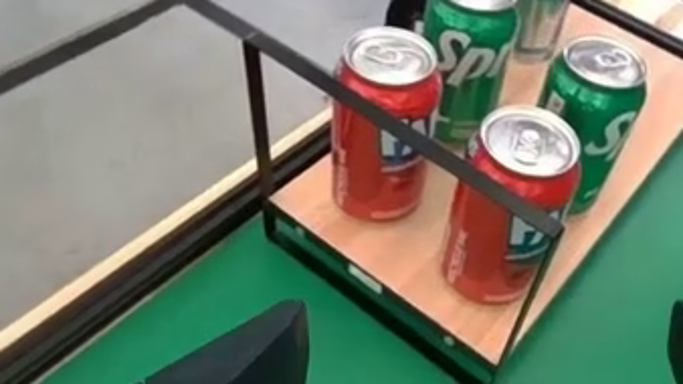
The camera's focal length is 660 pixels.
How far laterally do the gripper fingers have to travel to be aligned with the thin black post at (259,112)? 118 millimeters left
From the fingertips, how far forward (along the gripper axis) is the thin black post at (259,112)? 310 millimeters
